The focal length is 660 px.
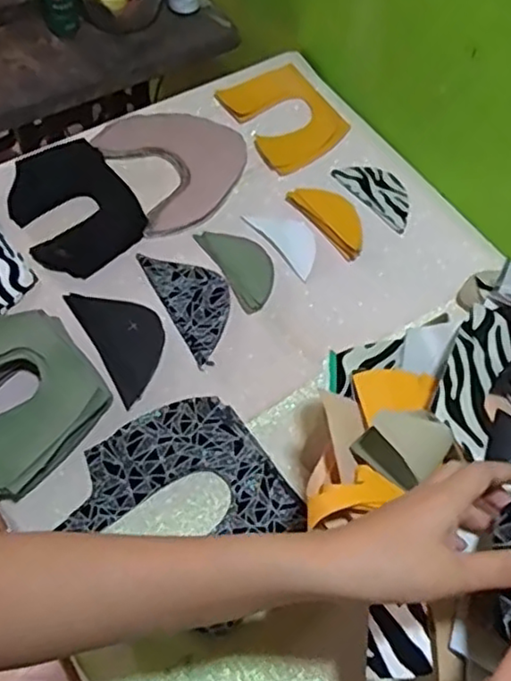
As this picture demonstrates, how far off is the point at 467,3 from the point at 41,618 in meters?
0.650

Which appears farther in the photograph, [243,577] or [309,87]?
[309,87]

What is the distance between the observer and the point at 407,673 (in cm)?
39.6

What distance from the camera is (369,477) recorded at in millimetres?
465

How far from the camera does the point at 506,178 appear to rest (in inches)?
28.04

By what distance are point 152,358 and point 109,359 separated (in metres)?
0.043

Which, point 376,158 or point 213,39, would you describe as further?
point 213,39

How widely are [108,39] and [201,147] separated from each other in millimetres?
238

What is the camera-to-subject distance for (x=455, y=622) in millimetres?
423

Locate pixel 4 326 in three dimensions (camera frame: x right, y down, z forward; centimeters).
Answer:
(-24.3, -1.4, 63.5)

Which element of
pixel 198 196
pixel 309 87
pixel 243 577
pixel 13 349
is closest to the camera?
pixel 243 577

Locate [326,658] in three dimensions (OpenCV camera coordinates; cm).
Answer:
(5.8, 25.9, 53.7)

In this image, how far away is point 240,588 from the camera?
34.0 centimetres

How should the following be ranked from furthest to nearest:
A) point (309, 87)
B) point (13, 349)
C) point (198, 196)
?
point (309, 87) → point (198, 196) → point (13, 349)

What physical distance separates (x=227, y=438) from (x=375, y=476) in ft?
0.601

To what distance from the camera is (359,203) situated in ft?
2.568

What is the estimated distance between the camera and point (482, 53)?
666 millimetres

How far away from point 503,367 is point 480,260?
279 mm

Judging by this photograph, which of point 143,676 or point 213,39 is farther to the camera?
point 213,39

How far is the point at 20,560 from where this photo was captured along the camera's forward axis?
332 millimetres

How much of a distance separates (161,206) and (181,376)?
21.8 cm

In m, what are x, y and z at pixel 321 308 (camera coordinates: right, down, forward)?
(0.069, -0.034, 0.699)

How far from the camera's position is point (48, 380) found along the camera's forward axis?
0.604 meters
